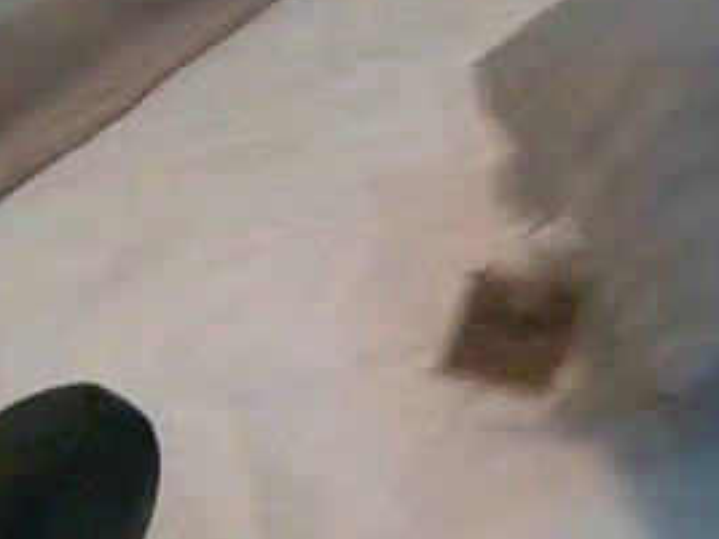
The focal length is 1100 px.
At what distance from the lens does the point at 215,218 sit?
0.561 meters

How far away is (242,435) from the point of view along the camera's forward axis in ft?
1.371

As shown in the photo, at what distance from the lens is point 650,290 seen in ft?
0.928

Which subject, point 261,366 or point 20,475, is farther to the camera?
point 261,366

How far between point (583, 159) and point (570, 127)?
0.020m

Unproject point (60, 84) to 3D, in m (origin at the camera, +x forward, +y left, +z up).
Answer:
(0.693, 0.184, 0.113)

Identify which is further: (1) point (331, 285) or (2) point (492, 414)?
(1) point (331, 285)

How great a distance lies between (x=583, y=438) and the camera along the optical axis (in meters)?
0.373

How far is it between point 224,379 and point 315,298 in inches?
2.20

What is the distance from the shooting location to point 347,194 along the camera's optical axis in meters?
0.544

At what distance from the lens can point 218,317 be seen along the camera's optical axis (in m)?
0.483

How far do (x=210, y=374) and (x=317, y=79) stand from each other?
28.2 cm

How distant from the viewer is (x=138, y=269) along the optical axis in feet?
1.763

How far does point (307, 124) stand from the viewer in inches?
24.72

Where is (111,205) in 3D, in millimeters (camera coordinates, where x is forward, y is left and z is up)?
(605, 135, 34)

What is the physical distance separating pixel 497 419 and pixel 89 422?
30.6 centimetres

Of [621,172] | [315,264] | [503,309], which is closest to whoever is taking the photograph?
[621,172]

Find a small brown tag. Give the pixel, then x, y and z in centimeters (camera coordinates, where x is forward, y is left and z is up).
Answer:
(513,328), at (36.0, -5.1, -2.0)
